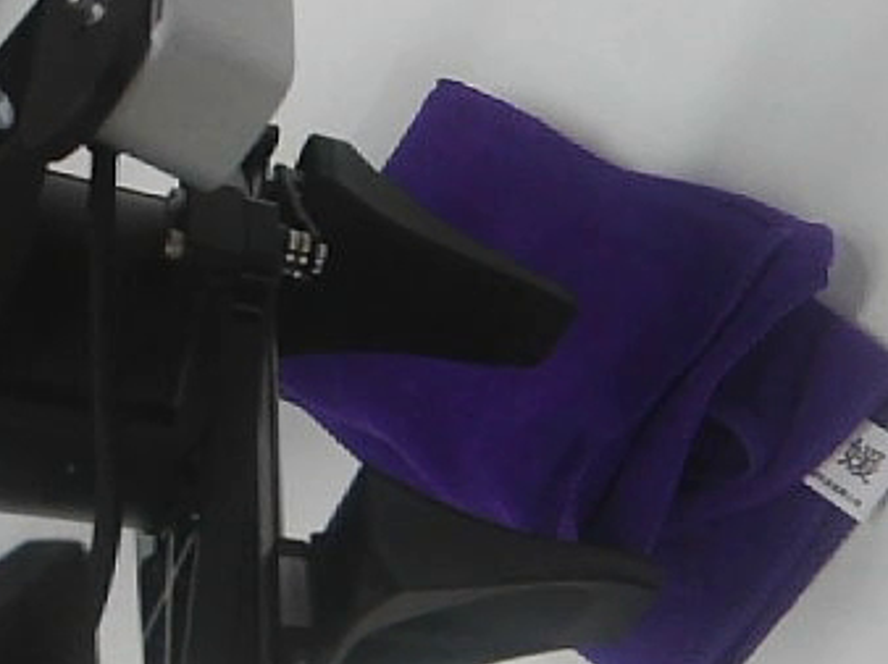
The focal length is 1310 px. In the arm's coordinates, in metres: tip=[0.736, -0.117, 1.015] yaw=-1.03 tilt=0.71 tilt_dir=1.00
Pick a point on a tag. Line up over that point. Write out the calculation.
Tag: pixel (863, 471)
Spot straight below the gripper: (836, 638)
Offset right in the picture ≈ 0.012 m
Offset up in the picture ≈ 0.044 m
Picture right, in the arm's axes = (cos(yaw), sin(yaw)) = (cos(-1.03), sin(-1.03)) = (0.515, -0.857)
Picture up, in the arm's axes = (-sin(yaw), cos(yaw)) = (0.857, 0.515)
Move = offset right × picture right + offset up × picture up = 0.012 × (0.515, -0.857) + 0.044 × (0.857, 0.515) = (0.044, 0.012) m
New position = tip + move = (0.736, -0.117) + (0.044, 0.012) = (0.780, -0.105) m
Length of the move = √(0.044² + 0.012²) = 0.046 m
Already lined up (within 0.02 m)? 0.046 ≥ 0.02, so no
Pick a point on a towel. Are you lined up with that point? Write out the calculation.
Towel: pixel (700, 387)
Spot straight below the gripper: (836, 638)
Offset right in the picture ≈ -0.029 m
Offset up in the picture ≈ 0.068 m
Picture right, in the arm's axes = (cos(yaw), sin(yaw)) = (cos(-1.03), sin(-1.03)) = (0.515, -0.857)
Picture up, in the arm's axes = (-sin(yaw), cos(yaw)) = (0.857, 0.515)
Move = offset right × picture right + offset up × picture up = -0.029 × (0.515, -0.857) + 0.068 × (0.857, 0.515) = (0.043, 0.060) m
New position = tip + move = (0.736, -0.117) + (0.043, 0.060) = (0.779, -0.057) m
Length of the move = √(0.043² + 0.060²) = 0.074 m
Lined up (within 0.02 m)? 0.074 ≥ 0.02, so no
